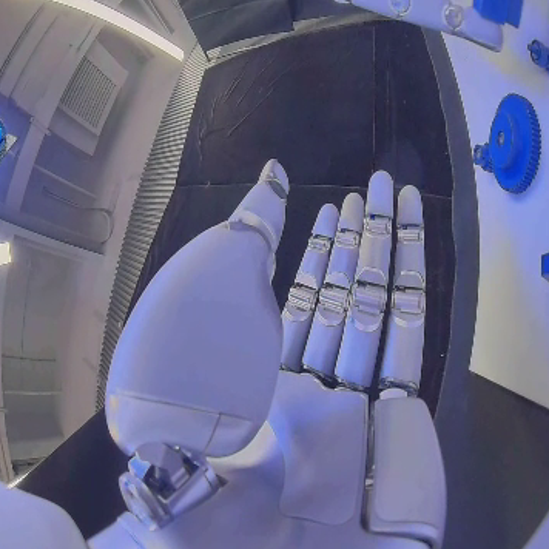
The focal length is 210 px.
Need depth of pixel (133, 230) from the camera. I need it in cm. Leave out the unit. 130.7
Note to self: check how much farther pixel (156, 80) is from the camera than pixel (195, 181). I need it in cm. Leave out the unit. 48.4
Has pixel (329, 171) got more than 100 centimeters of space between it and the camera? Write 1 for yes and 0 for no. 0
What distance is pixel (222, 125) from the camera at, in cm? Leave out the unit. 101.9
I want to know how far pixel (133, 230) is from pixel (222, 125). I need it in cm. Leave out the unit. 90.4
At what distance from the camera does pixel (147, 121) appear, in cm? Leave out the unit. 146.8
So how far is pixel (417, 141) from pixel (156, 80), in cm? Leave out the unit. 228.6
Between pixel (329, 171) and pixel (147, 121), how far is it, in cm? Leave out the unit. 173.3
